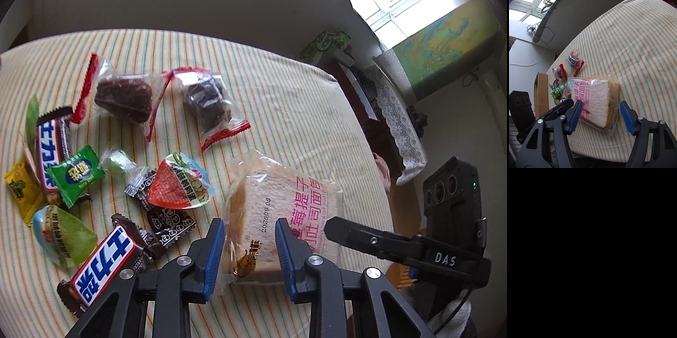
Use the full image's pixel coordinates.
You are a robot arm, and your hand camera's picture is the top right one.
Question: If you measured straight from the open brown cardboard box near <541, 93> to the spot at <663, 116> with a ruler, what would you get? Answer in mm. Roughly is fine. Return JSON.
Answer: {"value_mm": 449}

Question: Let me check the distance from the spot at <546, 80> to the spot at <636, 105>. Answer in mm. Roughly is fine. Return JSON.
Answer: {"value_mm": 438}

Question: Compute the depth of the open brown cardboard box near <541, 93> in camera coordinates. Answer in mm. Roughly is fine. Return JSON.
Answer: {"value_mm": 342}

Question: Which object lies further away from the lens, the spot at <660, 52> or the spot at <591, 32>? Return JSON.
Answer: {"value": "spot at <591, 32>"}

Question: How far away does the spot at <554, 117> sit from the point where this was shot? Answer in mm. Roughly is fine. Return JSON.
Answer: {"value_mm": 122}

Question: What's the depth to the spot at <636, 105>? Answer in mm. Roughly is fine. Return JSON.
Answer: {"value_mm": 99}

